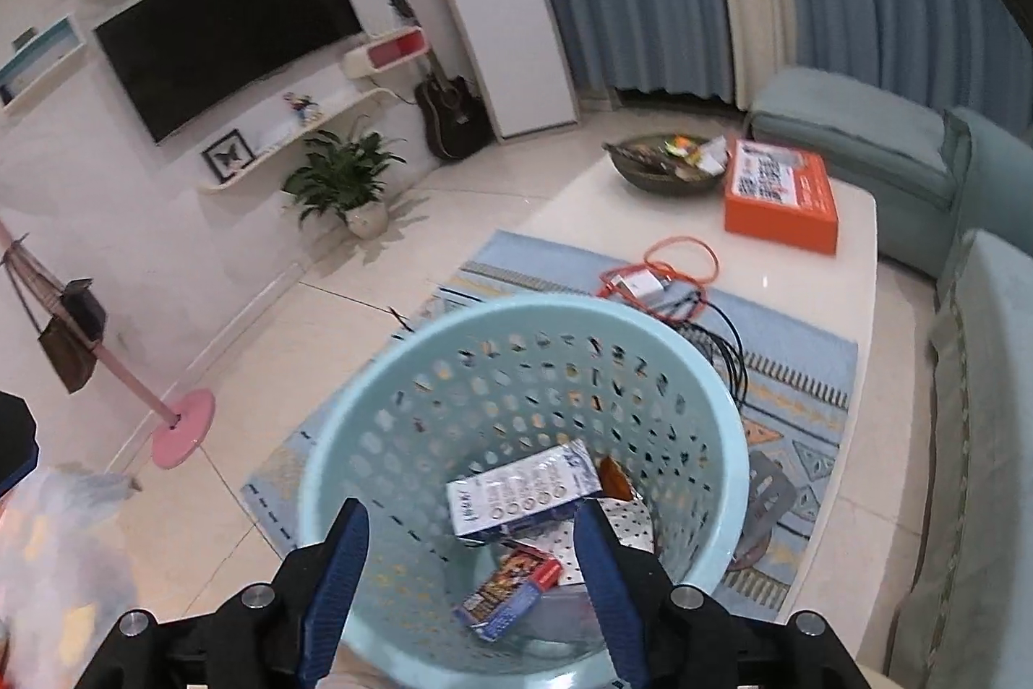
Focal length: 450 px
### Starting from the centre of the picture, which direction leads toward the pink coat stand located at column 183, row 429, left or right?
Left

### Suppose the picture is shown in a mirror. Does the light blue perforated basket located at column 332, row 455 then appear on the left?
No

